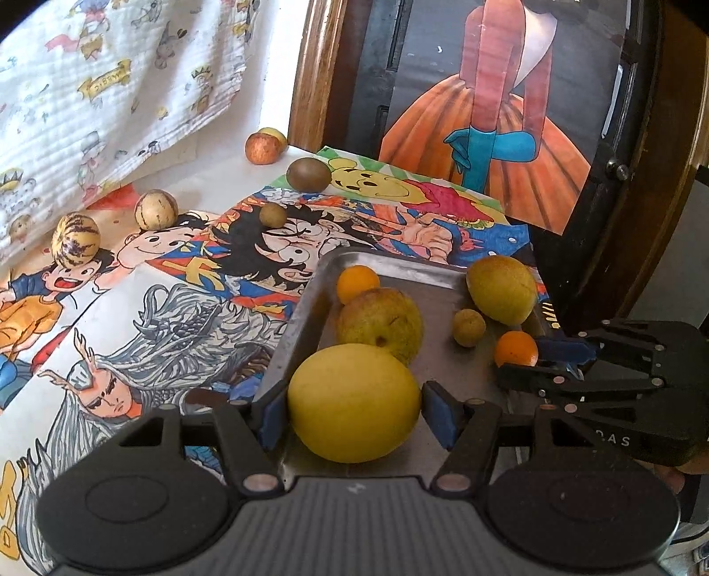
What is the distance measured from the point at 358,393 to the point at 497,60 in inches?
34.56

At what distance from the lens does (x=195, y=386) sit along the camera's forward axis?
164mm

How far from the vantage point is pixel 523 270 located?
23.9 cm

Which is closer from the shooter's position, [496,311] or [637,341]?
[637,341]

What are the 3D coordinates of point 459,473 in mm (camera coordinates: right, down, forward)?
(22, 36, 61)

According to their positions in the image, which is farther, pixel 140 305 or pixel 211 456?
pixel 140 305

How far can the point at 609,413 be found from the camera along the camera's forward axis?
0.12 m

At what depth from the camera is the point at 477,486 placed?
0.06 meters

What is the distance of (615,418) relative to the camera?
0.382 ft

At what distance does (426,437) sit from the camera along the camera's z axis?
169 mm

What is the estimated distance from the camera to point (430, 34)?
588 mm

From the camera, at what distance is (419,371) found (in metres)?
0.21

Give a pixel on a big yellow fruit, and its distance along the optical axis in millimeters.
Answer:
(355, 403), 113 millimeters

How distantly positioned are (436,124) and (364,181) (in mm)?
379

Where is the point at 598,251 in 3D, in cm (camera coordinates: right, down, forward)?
(74.9, -17.2, 80.8)

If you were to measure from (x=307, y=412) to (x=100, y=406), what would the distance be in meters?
0.12

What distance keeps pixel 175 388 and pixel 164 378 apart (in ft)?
0.04

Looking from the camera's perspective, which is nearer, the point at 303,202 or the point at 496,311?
the point at 496,311
